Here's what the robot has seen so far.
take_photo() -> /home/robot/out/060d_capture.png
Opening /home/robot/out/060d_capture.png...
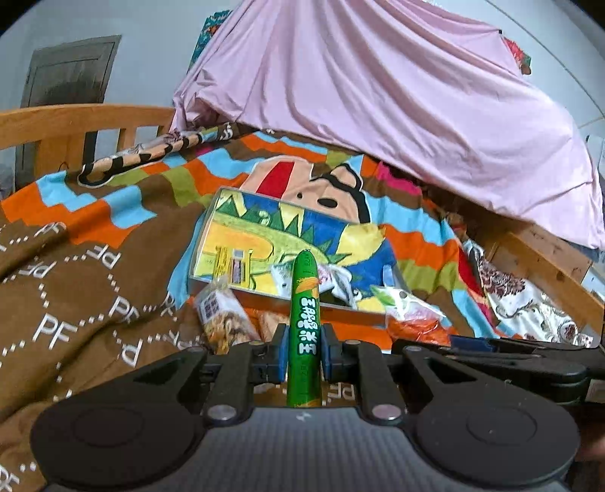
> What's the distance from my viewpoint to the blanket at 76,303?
~17.3cm
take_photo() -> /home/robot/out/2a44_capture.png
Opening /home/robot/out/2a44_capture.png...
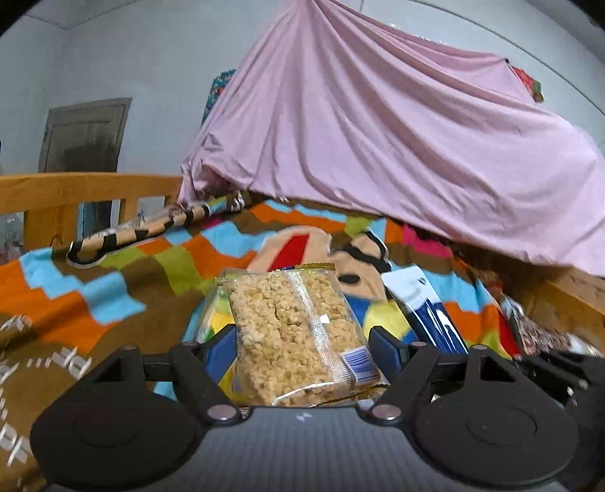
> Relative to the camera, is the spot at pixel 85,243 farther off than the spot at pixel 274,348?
yes
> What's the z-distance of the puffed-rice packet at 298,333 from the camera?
~14.6cm
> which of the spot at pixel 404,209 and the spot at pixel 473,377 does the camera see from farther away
the spot at pixel 404,209
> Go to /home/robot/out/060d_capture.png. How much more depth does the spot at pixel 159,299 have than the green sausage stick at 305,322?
~12.1cm
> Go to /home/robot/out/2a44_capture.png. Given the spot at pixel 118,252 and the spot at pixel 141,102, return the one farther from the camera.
the spot at pixel 141,102
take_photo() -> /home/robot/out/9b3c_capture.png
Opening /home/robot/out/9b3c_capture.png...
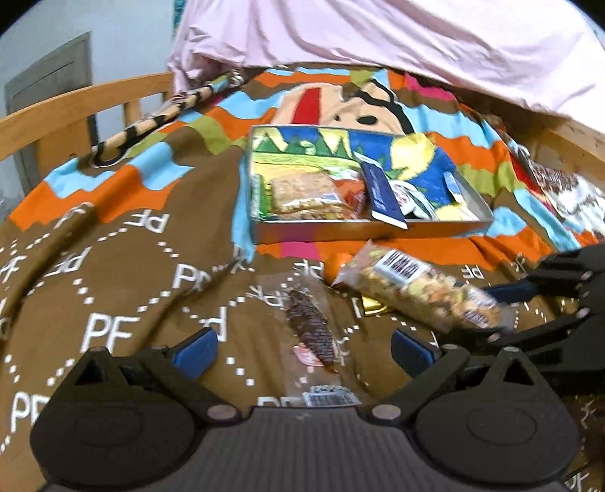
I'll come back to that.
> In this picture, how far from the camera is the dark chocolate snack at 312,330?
~19.7cm
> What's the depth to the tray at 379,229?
~31.7cm
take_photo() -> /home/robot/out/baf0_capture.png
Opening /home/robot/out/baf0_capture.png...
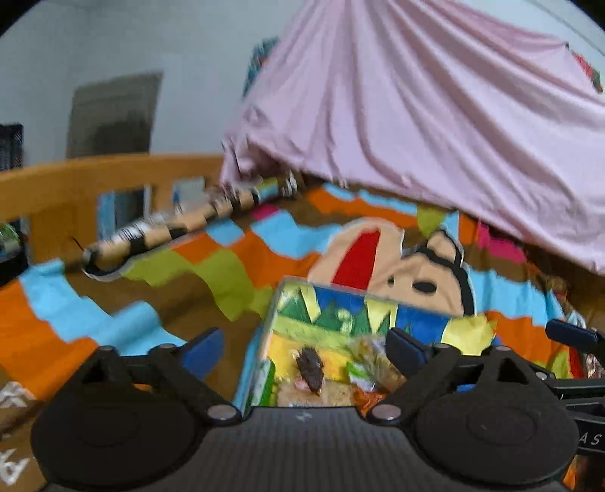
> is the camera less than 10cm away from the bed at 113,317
no
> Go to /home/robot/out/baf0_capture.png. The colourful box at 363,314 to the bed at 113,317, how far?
~31.3cm
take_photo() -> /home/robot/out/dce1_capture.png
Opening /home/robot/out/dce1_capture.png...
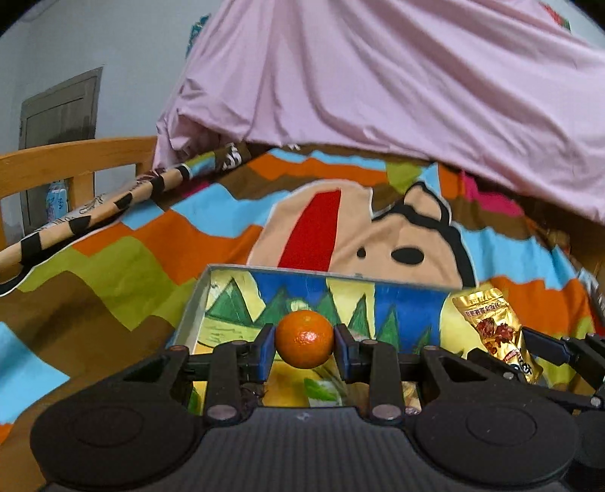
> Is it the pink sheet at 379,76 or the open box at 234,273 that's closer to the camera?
the open box
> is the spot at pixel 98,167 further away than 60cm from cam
no
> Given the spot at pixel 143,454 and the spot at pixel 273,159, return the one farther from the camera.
the spot at pixel 273,159
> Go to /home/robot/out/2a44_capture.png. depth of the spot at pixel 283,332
~14.5cm
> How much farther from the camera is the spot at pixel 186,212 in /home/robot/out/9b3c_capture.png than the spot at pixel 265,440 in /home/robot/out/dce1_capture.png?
18.1cm
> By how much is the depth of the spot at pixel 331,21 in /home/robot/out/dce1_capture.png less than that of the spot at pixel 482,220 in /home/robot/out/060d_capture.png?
34.1cm
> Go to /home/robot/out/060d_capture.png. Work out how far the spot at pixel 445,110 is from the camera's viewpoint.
~66.1cm
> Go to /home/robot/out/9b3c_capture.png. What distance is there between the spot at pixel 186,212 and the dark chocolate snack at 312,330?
~14.8cm
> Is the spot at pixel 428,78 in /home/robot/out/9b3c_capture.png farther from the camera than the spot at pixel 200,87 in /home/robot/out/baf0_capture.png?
no
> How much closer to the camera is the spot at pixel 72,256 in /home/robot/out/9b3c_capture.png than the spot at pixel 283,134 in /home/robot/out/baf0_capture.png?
49.6cm
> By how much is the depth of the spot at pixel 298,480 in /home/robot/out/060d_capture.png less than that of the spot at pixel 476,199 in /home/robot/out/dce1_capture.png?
36.7cm
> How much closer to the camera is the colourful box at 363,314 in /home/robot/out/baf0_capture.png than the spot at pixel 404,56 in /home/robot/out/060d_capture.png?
28.2cm
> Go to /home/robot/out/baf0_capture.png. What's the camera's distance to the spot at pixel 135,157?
~37.8cm
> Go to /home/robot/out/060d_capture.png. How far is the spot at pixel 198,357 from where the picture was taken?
~8.6cm
